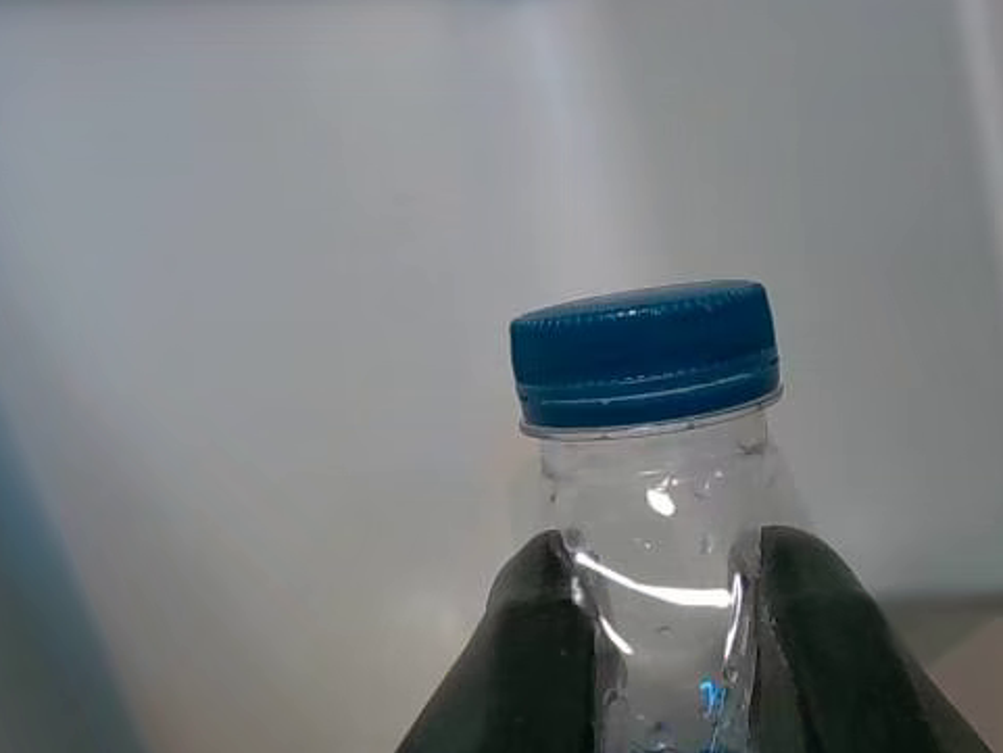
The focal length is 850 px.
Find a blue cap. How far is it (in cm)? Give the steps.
Position in the image: (649, 353)
Endpoints: (513, 377), (773, 340)
Span in the image = √((773 - 513)² + (377 - 340)²) = 263 px
Physical span ≈ 2.7 cm
Distance from the camera = focal length · physical span / span in the image = 850 · 2.7 / 263 = 8.7 cm
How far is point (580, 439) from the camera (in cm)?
8.7
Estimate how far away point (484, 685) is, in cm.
7.0
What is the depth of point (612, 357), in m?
0.083
